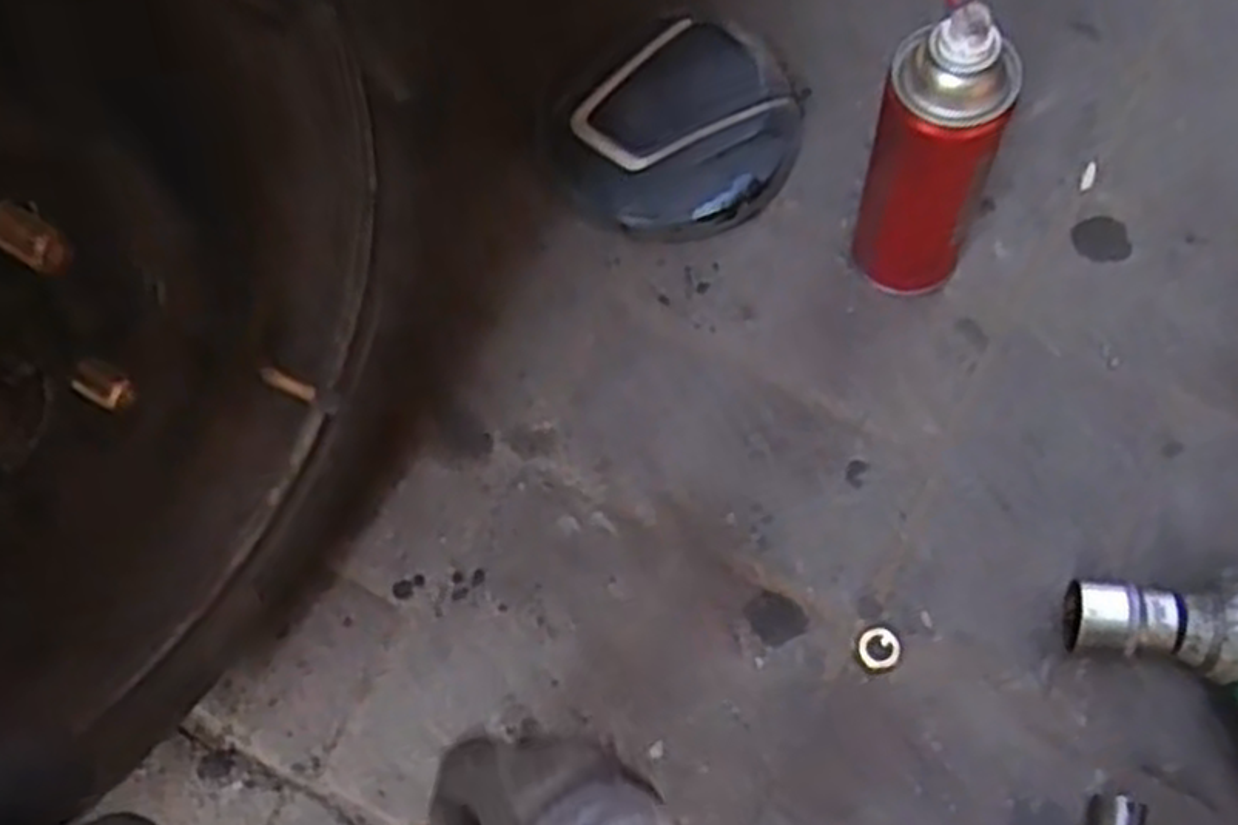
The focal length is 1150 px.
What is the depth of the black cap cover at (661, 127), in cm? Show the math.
Edges: (551, 130), (803, 130)
True size ~ 14.5 cm
Size in pixels = 803 - 551 = 252 px
Distance from the camera = focal length * true size / size in pixels = 1150 * 14.5 / 252 = 66.2 cm
